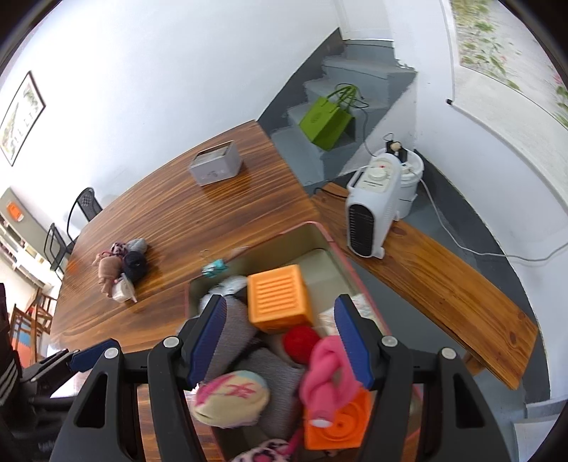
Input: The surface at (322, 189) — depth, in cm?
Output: approximately 81.1 centimeters
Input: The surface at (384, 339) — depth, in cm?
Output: approximately 7.4 centimeters
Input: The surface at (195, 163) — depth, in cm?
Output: approximately 45.6 centimeters
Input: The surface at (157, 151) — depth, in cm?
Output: approximately 170.4 centimeters
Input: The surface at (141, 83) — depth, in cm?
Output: approximately 117.3 centimeters
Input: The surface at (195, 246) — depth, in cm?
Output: approximately 37.2 centimeters
